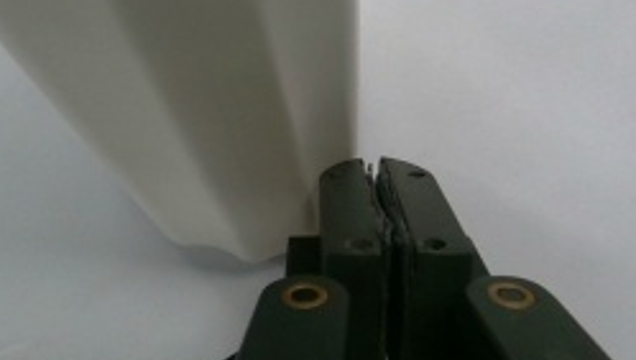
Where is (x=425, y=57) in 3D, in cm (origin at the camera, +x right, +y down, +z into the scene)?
(2.6, -3.0, 13.4)

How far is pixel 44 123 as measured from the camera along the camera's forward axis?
133 mm

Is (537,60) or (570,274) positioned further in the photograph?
(537,60)

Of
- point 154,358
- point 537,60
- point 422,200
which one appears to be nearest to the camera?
point 422,200

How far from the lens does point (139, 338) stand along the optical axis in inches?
4.31

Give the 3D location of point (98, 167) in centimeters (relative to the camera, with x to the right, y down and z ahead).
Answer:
(-5.0, -0.3, 12.7)

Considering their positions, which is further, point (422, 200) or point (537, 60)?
point (537, 60)

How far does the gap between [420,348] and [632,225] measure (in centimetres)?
6.4

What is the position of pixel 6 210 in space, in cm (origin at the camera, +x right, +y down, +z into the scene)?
(-6.9, 0.7, 12.4)

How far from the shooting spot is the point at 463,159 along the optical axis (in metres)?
0.121

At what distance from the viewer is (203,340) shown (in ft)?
0.355

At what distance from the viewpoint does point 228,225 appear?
0.093 metres

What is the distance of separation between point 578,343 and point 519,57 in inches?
3.47

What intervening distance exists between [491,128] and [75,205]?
94 millimetres

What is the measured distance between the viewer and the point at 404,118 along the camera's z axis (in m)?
0.127

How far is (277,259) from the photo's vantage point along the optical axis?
0.109 m

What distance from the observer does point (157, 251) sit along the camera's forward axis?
0.384 feet

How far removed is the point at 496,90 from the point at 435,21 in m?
0.024

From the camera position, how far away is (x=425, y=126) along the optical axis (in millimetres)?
125

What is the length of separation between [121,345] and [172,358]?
0.011 meters

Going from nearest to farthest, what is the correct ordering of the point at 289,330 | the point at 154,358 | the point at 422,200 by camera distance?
the point at 289,330, the point at 422,200, the point at 154,358

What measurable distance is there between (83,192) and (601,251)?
110 mm

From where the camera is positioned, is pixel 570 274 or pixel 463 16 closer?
pixel 570 274
